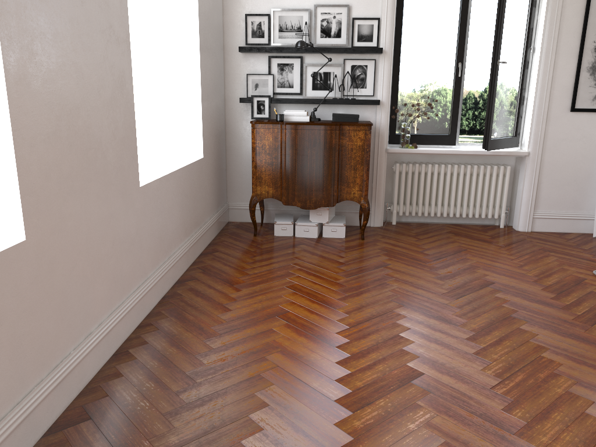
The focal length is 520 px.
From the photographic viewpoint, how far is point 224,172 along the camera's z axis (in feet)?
19.4

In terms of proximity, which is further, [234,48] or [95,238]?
[234,48]

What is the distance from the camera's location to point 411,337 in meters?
3.26

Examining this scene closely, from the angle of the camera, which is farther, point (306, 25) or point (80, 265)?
point (306, 25)

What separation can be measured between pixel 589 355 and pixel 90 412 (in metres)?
2.79

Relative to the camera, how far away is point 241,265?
460 cm

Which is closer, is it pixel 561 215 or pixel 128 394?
pixel 128 394

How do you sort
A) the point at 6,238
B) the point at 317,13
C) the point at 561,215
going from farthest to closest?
the point at 561,215 > the point at 317,13 > the point at 6,238

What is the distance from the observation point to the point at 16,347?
2.10 meters

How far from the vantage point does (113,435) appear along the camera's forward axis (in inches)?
90.5

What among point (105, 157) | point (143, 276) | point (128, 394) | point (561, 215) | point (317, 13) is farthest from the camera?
point (561, 215)

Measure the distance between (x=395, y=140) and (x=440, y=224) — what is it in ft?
3.73

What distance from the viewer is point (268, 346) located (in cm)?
313

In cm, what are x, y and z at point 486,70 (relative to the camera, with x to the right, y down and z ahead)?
(315, -274, 860)

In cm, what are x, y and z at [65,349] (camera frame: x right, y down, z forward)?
(-112, 55, 249)

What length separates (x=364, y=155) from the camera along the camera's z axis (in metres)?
5.19

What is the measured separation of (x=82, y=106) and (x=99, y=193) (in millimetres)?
469

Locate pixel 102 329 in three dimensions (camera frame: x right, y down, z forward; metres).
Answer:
(-1.08, 0.52, 2.85)

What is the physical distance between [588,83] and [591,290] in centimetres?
253

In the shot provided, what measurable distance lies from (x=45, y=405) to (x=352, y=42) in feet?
15.0

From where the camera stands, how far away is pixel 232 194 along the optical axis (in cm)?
606

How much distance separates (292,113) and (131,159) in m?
2.44

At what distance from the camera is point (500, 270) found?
4.55 metres
